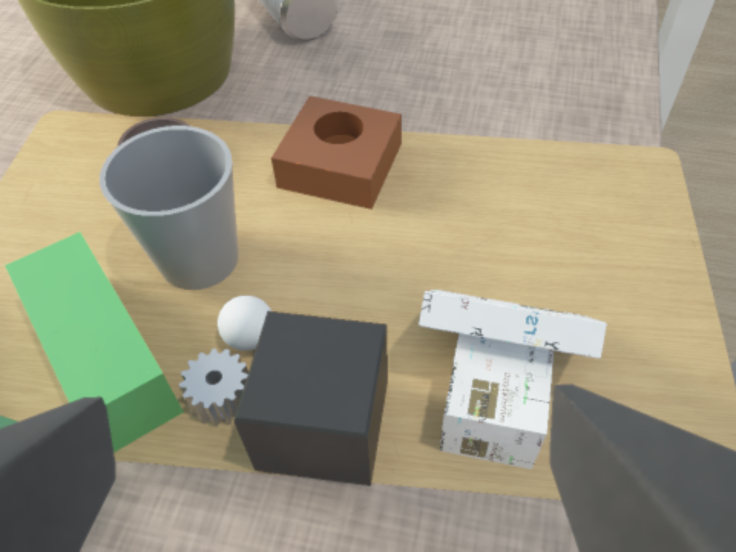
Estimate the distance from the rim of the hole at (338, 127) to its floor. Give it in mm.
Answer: 21
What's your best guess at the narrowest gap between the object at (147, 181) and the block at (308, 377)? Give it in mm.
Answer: 68
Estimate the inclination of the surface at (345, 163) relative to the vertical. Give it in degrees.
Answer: 90
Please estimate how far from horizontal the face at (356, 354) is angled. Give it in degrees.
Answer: 0
